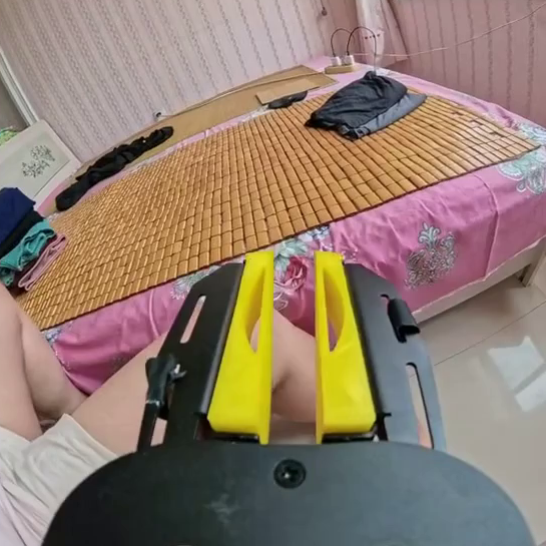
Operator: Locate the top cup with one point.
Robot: I don't see the top cup anywhere in the frame.
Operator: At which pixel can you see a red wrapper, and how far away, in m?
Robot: I can't see the red wrapper here.
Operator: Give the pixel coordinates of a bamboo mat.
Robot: (258,182)
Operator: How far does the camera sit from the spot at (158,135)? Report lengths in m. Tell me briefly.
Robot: 1.34 m, roughly.
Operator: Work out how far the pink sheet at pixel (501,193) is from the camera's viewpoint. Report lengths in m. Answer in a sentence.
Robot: I'd estimate 0.40 m.
